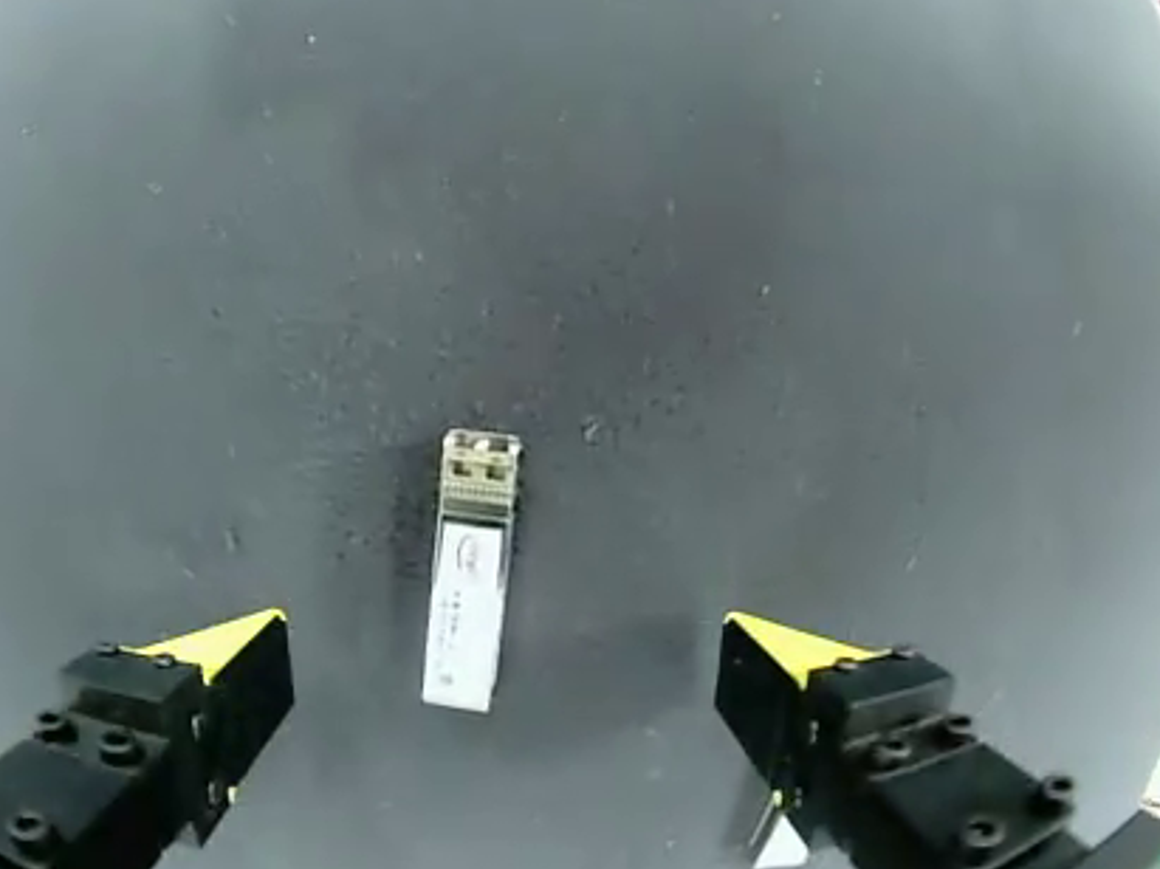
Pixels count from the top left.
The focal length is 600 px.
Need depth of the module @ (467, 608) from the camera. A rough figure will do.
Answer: The module @ (467, 608) sits about 0.11 m away.
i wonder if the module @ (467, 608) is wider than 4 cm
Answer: Nope.
